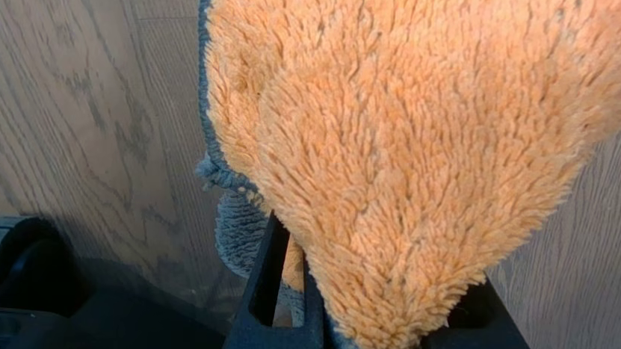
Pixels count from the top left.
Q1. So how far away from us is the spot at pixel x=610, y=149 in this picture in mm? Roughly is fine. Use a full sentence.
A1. The camera is separated from the spot at pixel x=610, y=149 by 455 mm.

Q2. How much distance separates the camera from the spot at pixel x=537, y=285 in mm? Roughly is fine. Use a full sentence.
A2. The spot at pixel x=537, y=285 is at a depth of 528 mm.

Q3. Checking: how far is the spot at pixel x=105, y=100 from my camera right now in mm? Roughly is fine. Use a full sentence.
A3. Along the camera's viewing axis, the spot at pixel x=105, y=100 is 467 mm out.

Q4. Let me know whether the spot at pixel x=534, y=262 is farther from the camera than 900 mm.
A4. no

